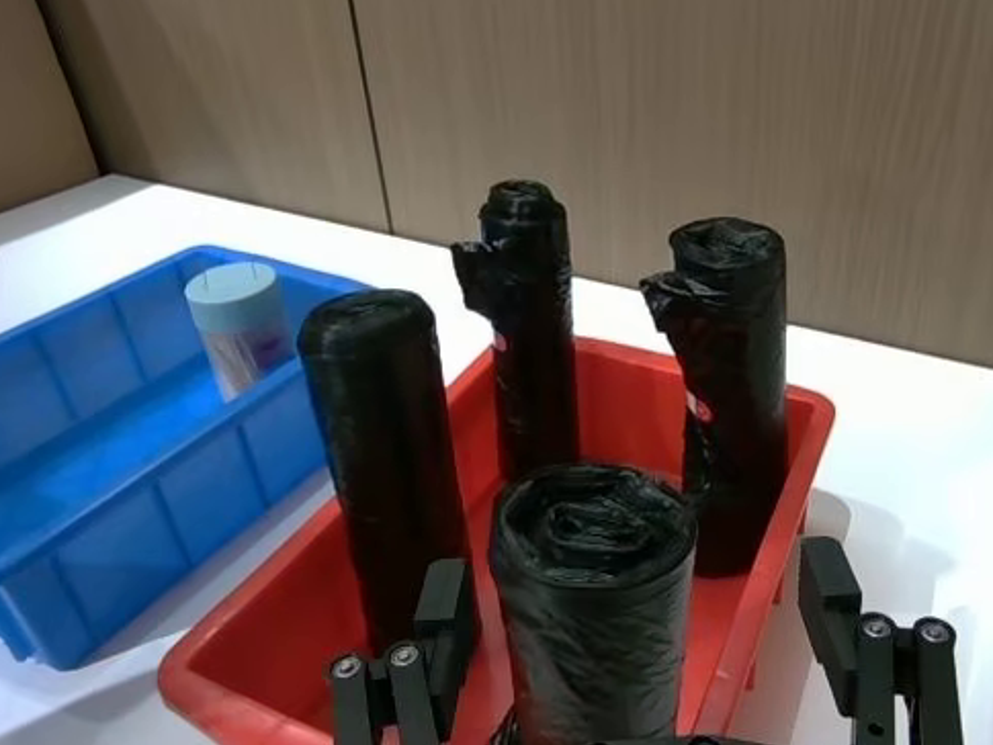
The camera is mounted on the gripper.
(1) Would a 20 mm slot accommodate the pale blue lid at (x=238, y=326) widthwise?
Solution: no
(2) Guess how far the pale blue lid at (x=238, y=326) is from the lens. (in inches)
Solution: Looks like 17.7 in.
